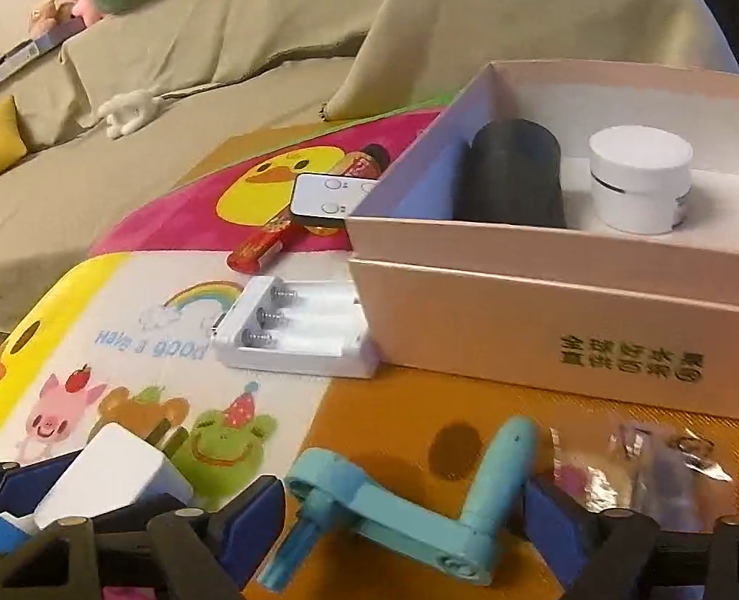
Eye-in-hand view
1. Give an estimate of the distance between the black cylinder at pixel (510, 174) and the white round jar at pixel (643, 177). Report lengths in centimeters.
6 cm
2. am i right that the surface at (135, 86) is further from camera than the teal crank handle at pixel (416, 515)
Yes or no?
Yes
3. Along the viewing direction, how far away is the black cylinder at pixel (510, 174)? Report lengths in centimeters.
25 cm
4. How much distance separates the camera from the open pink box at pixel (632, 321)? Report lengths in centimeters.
15 cm
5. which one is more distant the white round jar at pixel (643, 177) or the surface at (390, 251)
The white round jar at pixel (643, 177)
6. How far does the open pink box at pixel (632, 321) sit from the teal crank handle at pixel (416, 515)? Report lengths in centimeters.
9 cm
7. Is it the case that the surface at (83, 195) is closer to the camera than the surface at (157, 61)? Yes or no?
Yes
